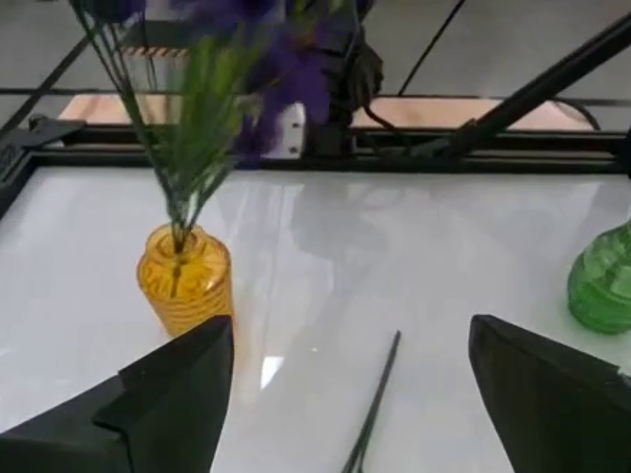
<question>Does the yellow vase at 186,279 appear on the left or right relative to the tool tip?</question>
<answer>left</answer>
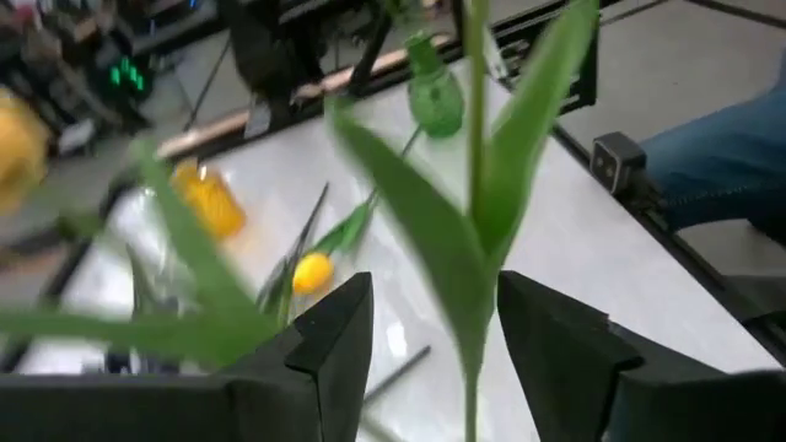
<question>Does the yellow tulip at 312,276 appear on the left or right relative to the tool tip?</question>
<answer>left</answer>
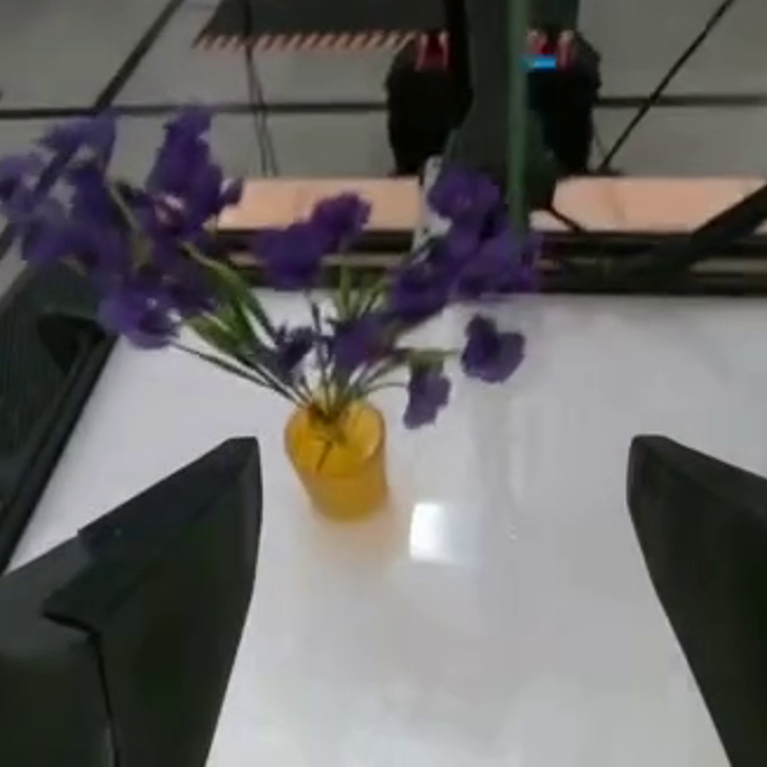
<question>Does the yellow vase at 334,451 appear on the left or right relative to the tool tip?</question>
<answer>left</answer>
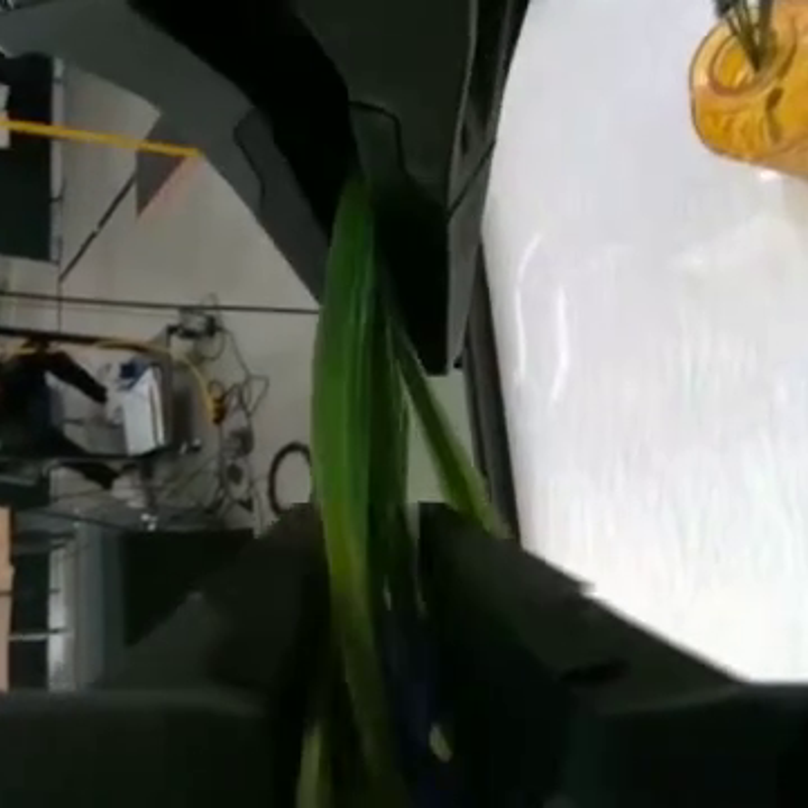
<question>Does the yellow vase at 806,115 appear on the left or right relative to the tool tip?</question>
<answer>right</answer>
